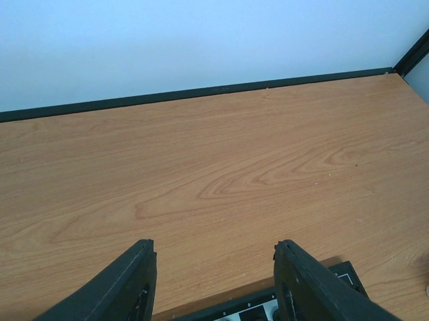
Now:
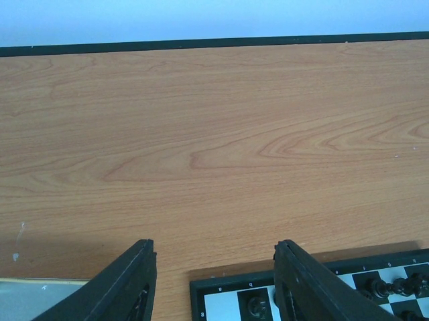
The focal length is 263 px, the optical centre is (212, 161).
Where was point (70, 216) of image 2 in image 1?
[16, 285]
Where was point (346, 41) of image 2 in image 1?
[267, 87]
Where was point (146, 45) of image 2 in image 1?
[87, 105]
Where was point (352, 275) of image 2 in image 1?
hidden
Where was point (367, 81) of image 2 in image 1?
[287, 121]
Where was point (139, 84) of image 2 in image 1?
[82, 144]
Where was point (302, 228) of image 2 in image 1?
[242, 260]
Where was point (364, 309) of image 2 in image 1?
on the gripper
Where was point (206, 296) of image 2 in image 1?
out of view
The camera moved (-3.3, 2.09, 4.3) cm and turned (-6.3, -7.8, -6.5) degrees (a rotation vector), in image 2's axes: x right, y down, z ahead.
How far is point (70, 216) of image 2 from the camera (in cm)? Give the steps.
In image 1: (16, 285)
Lens distortion: small
Corrected for the turn = (16, 285) rotated by (6.3, 7.8, 6.5) degrees = (63, 225)
Shift in y = 225 - 216 = 9 px, too small to triangulate
Depth ~ 29.2 cm
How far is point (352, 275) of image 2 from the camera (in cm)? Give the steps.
In image 1: hidden, so can't triangulate
Depth ~ 27.8 cm
